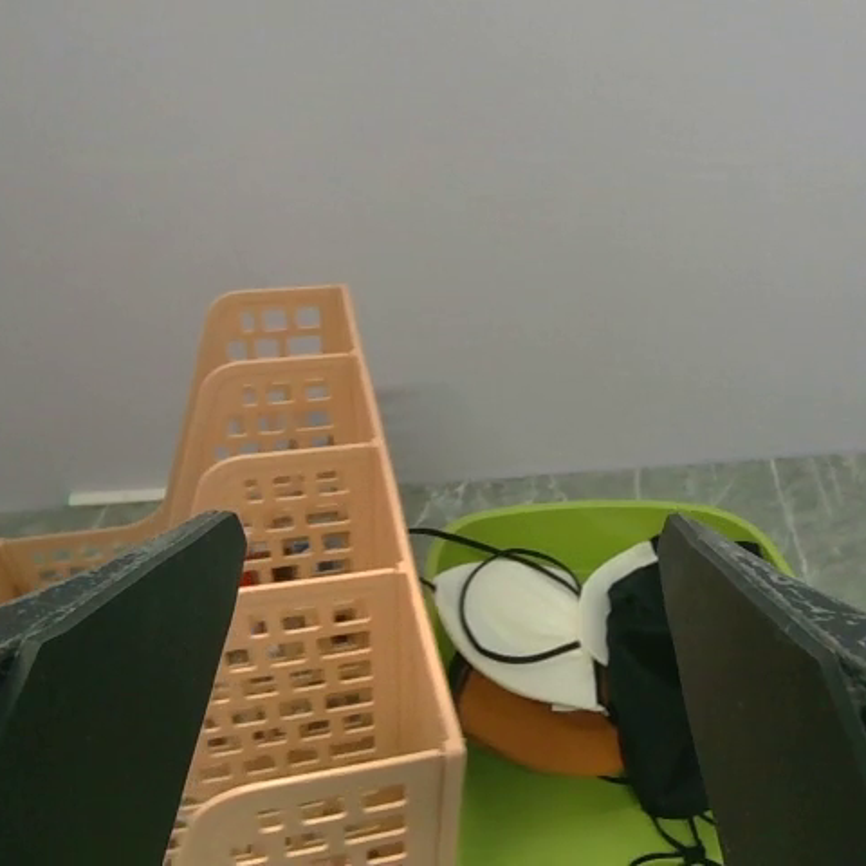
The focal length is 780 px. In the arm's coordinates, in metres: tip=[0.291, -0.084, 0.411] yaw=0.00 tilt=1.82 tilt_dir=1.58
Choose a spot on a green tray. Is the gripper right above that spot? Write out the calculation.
Green tray: pixel (542, 819)
Going straight down, the gripper lands: below the picture
Gap right in the picture ≈ 0.074 m
Gap up in the picture ≈ 0.146 m
Picture right, in the arm's axes = (cos(yaw), sin(yaw)) = (cos(0.00), sin(0.00)) = (1.000, 0.000)
Picture up, in the arm's axes = (-sin(yaw), cos(yaw)) = (0.000, 1.000)
Move = gap right × picture right + gap up × picture up = 0.074 × (1.000, 0.000) + 0.146 × (0.000, 1.000) = (0.074, 0.146) m
Target = tip + move = (0.291, -0.084) + (0.074, 0.146) = (0.365, 0.062) m
Length of the move = √(0.074² + 0.146²) = 0.164 m
Lined up (within 0.02 m)? 0.164 ≥ 0.02, so no
